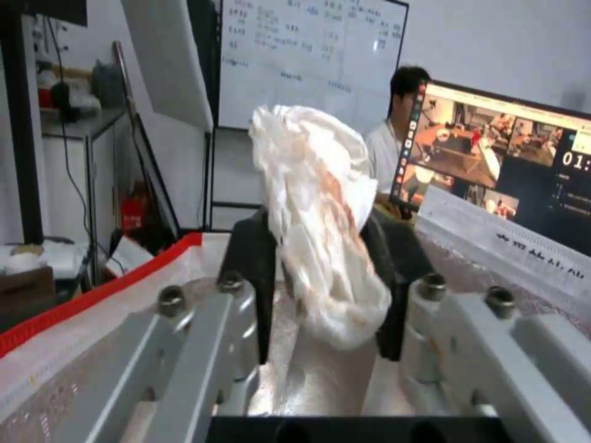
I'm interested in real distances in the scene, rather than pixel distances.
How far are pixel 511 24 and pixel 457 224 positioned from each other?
3724mm

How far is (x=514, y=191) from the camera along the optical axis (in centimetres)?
99.9

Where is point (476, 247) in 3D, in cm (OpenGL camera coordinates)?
(13.7, -1.6, -22.9)

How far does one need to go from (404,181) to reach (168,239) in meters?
2.00

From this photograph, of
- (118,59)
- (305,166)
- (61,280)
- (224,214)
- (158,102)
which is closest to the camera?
(305,166)

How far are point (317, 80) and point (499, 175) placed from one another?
1948 millimetres

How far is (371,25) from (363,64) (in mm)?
252

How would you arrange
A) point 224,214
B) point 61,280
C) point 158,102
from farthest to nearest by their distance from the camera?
point 224,214, point 158,102, point 61,280

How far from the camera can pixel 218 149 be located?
274.2 centimetres

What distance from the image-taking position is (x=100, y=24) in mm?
2265

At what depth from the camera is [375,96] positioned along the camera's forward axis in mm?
2935

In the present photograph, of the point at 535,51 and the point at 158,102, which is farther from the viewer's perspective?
the point at 535,51

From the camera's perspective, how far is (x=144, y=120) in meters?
2.57

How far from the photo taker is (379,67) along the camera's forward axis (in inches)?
112.47

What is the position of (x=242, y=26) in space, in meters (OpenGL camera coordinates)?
(-0.435, 1.151, -2.371)

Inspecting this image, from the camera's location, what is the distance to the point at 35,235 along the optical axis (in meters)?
1.09

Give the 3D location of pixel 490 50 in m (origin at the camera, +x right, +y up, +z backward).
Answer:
(1.948, 1.294, -3.026)

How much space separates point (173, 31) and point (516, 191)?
1.40 m

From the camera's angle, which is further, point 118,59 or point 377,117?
point 377,117

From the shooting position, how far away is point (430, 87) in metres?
1.13

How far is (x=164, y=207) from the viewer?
2.64 metres

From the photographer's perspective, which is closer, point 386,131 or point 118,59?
point 386,131

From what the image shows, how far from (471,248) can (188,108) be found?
148.6 centimetres
